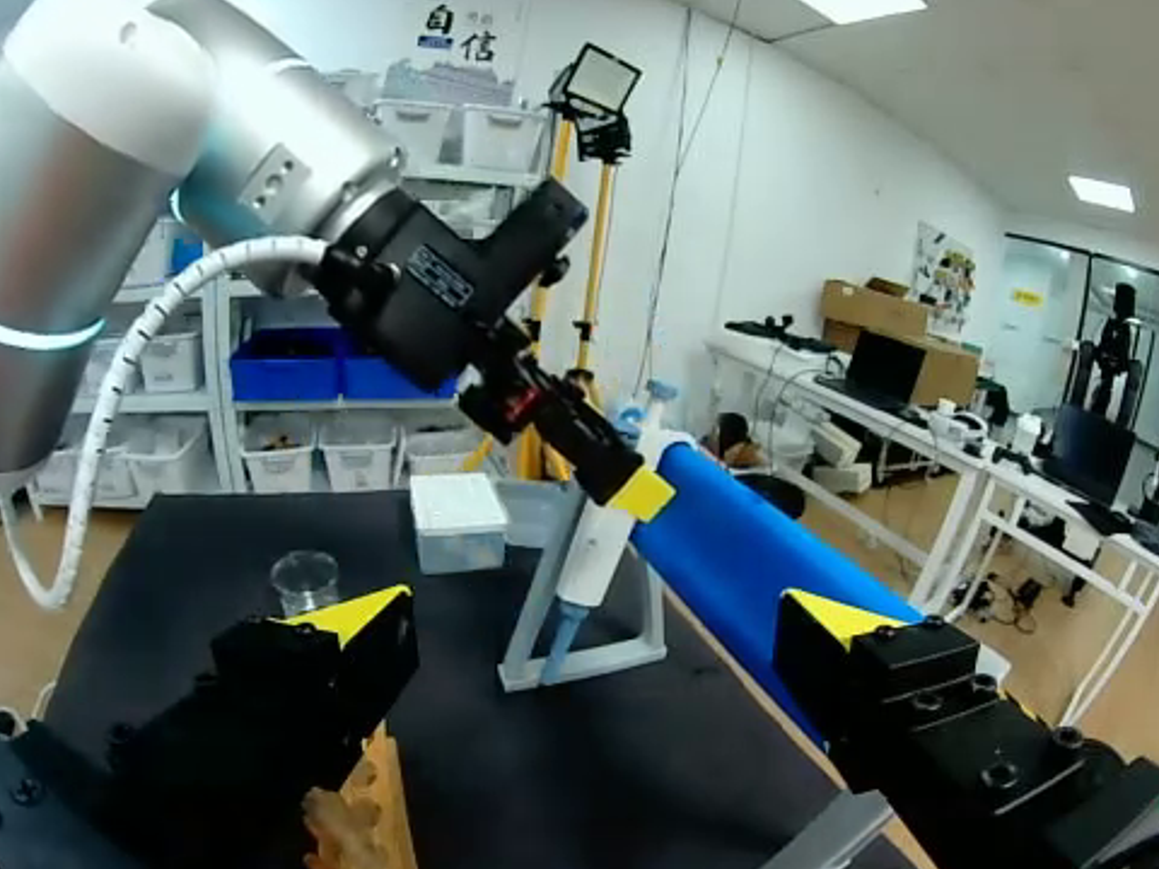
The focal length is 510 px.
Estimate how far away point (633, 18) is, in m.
2.038
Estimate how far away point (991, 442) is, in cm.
138.3
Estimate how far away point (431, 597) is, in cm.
51.1
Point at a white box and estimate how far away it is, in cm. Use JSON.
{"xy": [457, 510], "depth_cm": 57.1}
